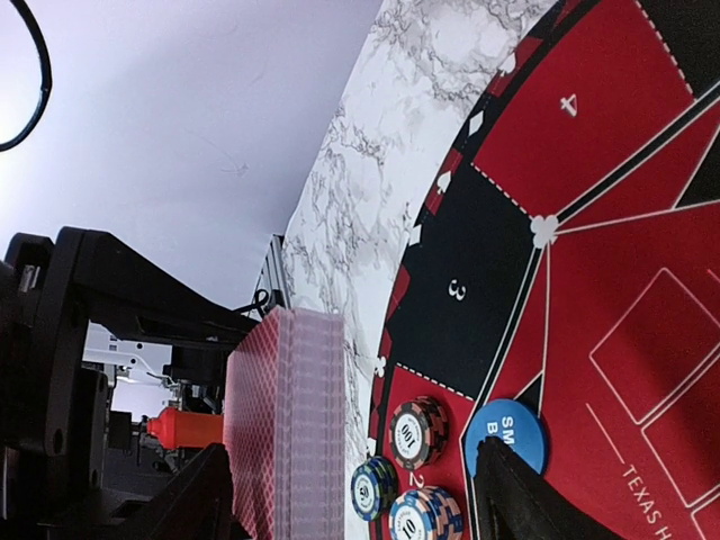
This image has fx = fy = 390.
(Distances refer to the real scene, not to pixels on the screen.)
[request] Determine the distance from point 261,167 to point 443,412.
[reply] 46.5 cm
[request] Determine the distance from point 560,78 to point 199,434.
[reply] 84.4 cm
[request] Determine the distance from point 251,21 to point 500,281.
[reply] 44.3 cm
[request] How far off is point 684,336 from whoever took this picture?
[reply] 9.5 cm
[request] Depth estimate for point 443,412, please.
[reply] 19.9 cm
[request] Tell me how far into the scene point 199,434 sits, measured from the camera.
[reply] 73.1 cm
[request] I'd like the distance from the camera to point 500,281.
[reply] 18.3 cm
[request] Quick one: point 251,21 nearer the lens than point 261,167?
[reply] Yes
